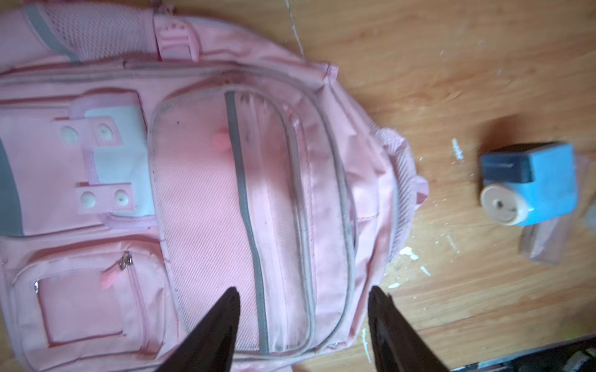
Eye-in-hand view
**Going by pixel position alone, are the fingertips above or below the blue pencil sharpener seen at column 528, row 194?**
below

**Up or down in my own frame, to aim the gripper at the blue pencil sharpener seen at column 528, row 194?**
down

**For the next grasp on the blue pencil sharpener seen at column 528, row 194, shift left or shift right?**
right

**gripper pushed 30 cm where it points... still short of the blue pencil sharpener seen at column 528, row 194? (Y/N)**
N

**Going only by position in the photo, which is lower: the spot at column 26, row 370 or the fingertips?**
the spot at column 26, row 370

